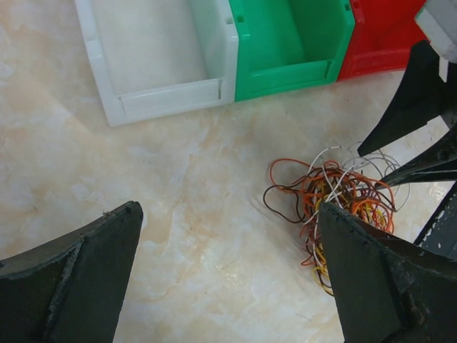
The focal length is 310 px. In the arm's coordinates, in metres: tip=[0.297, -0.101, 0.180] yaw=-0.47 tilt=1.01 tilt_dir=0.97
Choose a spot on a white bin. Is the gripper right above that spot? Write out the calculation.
White bin: pixel (161, 43)
Where the gripper would land: (195, 211)
Gap right in the picture ≈ -0.039 m
Gap up in the picture ≈ 0.173 m
Picture right, in the arm's axes = (cos(yaw), sin(yaw)) = (cos(-0.47), sin(-0.47)) = (0.892, -0.453)
Picture up, in the arm's axes = (-sin(yaw), cos(yaw)) = (0.453, 0.892)
Move = gap right × picture right + gap up × picture up = -0.039 × (0.892, -0.453) + 0.173 × (0.453, 0.892) = (0.044, 0.172) m
Target = tip + move = (0.297, -0.101) + (0.044, 0.172) = (0.341, 0.071) m
Distance to move = √(0.044² + 0.172²) = 0.178 m
Lined up (within 0.02 m)? 0.178 ≥ 0.02, so no
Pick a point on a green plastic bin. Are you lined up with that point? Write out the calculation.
Green plastic bin: pixel (293, 31)
Where the gripper would land: (195, 211)
Gap right in the picture ≈ 0.111 m
Gap up in the picture ≈ 0.209 m
Picture right, in the arm's axes = (cos(yaw), sin(yaw)) = (cos(-0.47), sin(-0.47)) = (0.892, -0.453)
Picture up, in the arm's axes = (-sin(yaw), cos(yaw)) = (0.453, 0.892)
Move = gap right × picture right + gap up × picture up = 0.111 × (0.892, -0.453) + 0.209 × (0.453, 0.892) = (0.194, 0.136) m
Target = tip + move = (0.297, -0.101) + (0.194, 0.136) = (0.491, 0.035) m
Distance to move = √(0.194² + 0.136²) = 0.237 m
Lined up (within 0.02 m)? 0.237 ≥ 0.02, so no
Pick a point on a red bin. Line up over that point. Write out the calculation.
Red bin: pixel (388, 32)
Where the gripper would land: (195, 211)
Gap right in the picture ≈ 0.234 m
Gap up in the picture ≈ 0.219 m
Picture right, in the arm's axes = (cos(yaw), sin(yaw)) = (cos(-0.47), sin(-0.47)) = (0.892, -0.453)
Picture up, in the arm's axes = (-sin(yaw), cos(yaw)) = (0.453, 0.892)
Move = gap right × picture right + gap up × picture up = 0.234 × (0.892, -0.453) + 0.219 × (0.453, 0.892) = (0.308, 0.089) m
Target = tip + move = (0.297, -0.101) + (0.308, 0.089) = (0.605, -0.012) m
Distance to move = √(0.308² + 0.089²) = 0.321 m
Lined up before the move (within 0.02 m)? 0.321 ≥ 0.02, so no
